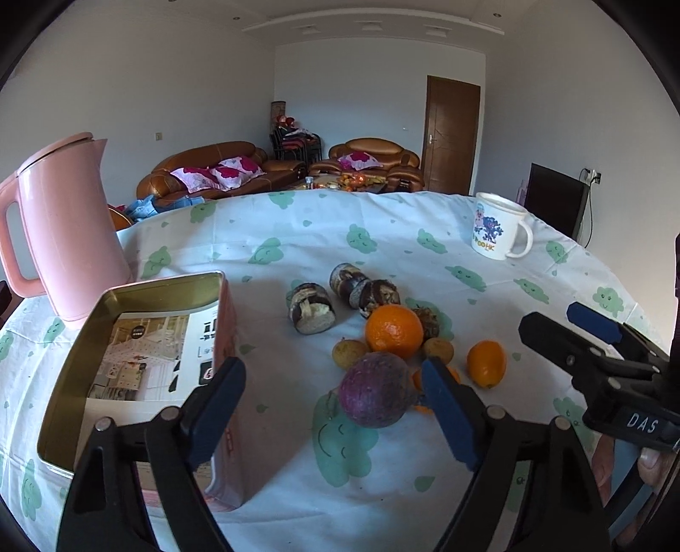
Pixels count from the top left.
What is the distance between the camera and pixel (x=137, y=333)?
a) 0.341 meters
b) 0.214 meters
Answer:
b
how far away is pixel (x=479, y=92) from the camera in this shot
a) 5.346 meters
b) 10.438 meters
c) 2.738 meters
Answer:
c
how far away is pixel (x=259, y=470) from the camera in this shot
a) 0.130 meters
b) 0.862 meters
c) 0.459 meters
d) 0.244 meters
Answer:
a
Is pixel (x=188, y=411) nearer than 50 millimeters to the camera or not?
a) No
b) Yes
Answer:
a
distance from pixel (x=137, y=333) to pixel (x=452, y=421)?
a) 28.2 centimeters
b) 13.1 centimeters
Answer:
a
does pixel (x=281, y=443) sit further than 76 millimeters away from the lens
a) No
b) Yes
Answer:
b
